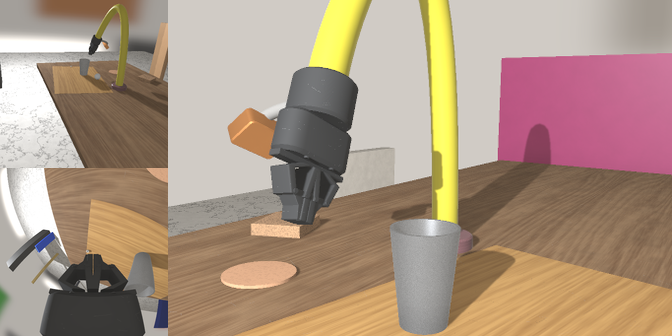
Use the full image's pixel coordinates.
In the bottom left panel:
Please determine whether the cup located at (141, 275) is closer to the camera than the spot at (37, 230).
Yes.
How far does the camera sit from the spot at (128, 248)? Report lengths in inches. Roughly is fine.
About 8 inches.
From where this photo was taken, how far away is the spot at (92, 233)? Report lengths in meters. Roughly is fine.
Approximately 0.23 meters.
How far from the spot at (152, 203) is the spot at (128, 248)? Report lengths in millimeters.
Somewhere around 135 millimeters.
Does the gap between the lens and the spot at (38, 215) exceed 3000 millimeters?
No.
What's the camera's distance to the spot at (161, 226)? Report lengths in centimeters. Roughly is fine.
The depth is 11 centimeters.
